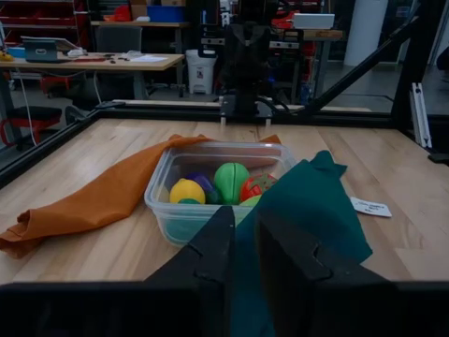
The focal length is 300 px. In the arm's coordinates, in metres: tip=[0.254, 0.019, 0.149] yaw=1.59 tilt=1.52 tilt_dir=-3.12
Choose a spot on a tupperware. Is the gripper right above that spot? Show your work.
Tupperware: pixel (168, 220)
Going straight down, the gripper lands: below the image
Error right in the image ≈ -0.055 m
Error up in the image ≈ 0.166 m
Image right, in the arm's axes = (cos(yaw), sin(yaw)) = (cos(1.59), sin(1.59)) = (-0.019, 1.000)
Image up, in the arm's axes = (-sin(yaw), cos(yaw)) = (-1.000, -0.019)
Move = error right × image right + error up × image up = -0.055 × (-0.019, 1.000) + 0.166 × (-1.000, -0.019) = (-0.165, -0.058) m
Target = tip + move = (0.254, 0.019) + (-0.165, -0.058) = (0.089, -0.039) m
Distance to move = √((-0.165)² + (-0.058)²) = 0.175 m
Lined up (within 0.02 m)? 0.175 ≥ 0.02, so no
